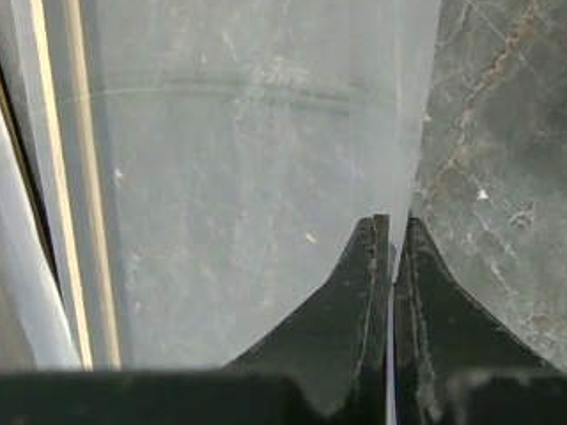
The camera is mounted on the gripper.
1. Distance of the surface at (535,18) from the lens?
A. 11.0 inches
B. 5.6 inches
C. 21.3 inches
D. 41.5 inches
B
2. Work out which of the surface at (399,177) and the surface at (473,20) is closer to the camera.
A. the surface at (473,20)
B. the surface at (399,177)
A
3. From the camera, how far is the surface at (9,103)?
A. 7.7 inches
B. 12.4 inches
C. 20.0 inches
D. 32.1 inches
C
